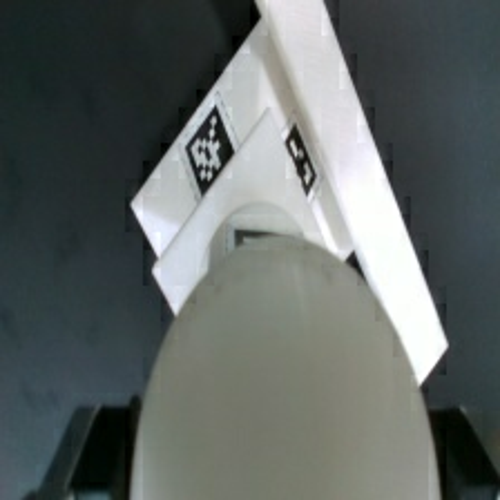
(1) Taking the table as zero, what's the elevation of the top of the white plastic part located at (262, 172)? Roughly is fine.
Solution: 0.06 metres
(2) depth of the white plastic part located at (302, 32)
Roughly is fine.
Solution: 0.16 metres
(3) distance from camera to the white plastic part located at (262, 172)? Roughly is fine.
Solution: 0.14 metres
